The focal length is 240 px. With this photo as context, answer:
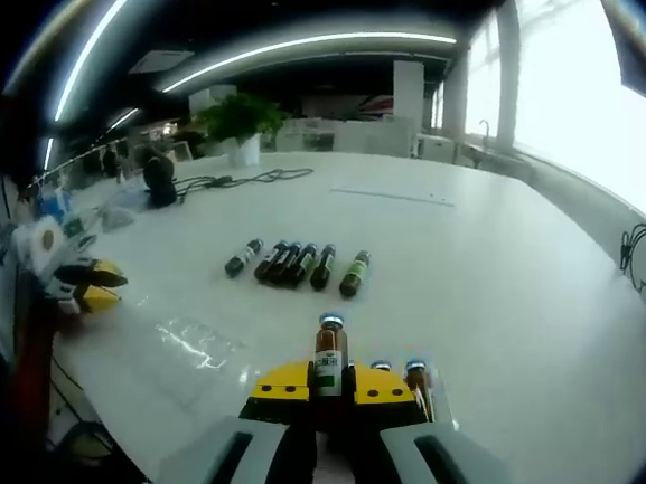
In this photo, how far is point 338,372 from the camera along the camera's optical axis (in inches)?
3.83

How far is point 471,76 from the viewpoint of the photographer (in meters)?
2.38

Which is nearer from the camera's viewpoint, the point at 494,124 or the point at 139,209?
the point at 139,209

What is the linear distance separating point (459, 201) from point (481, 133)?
2618mm

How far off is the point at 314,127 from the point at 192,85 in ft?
10.99

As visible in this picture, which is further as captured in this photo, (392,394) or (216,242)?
(216,242)

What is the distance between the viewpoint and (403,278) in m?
0.25

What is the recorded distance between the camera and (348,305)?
223 mm

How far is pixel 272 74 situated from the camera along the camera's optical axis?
421.9 cm

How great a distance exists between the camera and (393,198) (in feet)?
1.61

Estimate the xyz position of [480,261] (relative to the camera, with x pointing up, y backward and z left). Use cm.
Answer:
(-2.5, -27.4, -21.7)

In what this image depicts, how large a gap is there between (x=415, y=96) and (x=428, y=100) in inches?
11.98

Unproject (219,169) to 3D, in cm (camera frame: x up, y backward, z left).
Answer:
(30.9, -90.4, 43.9)

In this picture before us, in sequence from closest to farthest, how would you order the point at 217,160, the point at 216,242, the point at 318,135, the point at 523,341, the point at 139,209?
the point at 523,341 < the point at 216,242 < the point at 139,209 < the point at 217,160 < the point at 318,135

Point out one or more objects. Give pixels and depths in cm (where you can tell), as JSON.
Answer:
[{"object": "green label", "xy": [328, 354], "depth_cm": 10.7}, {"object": "transparent plastic tray", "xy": [200, 340]}, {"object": "white table", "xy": [494, 266], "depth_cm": 26.0}]

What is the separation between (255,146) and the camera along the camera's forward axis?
915mm

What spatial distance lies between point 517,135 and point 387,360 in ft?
8.01

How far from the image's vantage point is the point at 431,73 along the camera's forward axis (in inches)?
149.81
